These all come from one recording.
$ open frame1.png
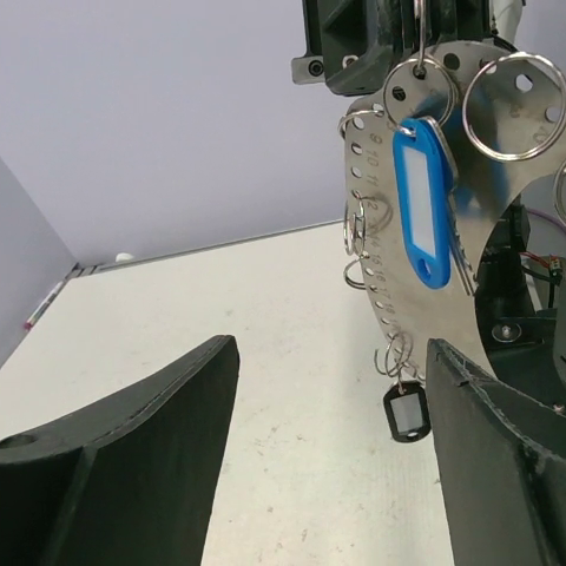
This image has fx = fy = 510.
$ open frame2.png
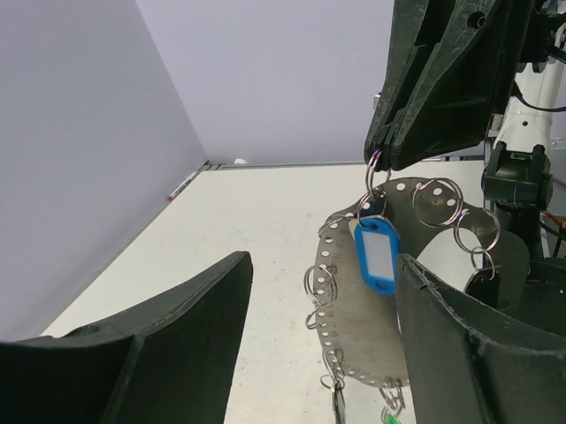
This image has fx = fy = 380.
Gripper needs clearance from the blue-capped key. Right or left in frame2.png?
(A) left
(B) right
(A) left

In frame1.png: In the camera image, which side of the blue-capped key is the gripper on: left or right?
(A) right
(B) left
(B) left

